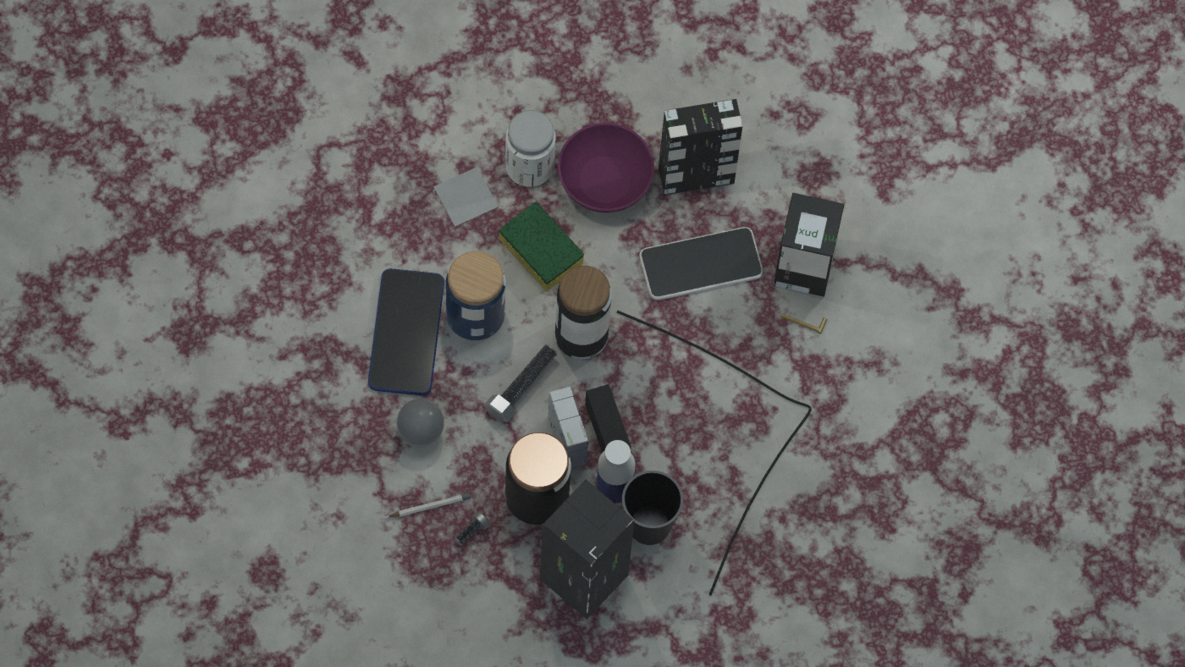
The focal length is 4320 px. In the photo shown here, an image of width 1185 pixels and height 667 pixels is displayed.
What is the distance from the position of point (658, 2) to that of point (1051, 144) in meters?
0.521

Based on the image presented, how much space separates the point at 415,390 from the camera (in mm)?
5187

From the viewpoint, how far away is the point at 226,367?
17.061 feet

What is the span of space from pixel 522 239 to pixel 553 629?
0.489 m

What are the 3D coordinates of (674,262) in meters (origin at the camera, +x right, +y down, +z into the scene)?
(0.099, -0.086, 5.260)

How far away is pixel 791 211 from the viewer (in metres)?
5.161

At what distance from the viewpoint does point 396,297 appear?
5232 mm

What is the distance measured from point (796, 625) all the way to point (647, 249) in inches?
19.97

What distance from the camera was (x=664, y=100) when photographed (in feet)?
17.556

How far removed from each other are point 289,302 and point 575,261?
34.9 centimetres

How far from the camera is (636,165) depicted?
5.302 meters

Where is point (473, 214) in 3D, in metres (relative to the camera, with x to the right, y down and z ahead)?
(-0.145, -0.145, 5.282)

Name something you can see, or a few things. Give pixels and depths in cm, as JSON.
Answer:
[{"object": "tile", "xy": [465, 196], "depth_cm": 529.1}, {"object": "box", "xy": [586, 548], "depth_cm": 492.0}]

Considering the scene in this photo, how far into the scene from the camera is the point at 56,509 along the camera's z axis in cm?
512.6

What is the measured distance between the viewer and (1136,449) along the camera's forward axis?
519.5 cm
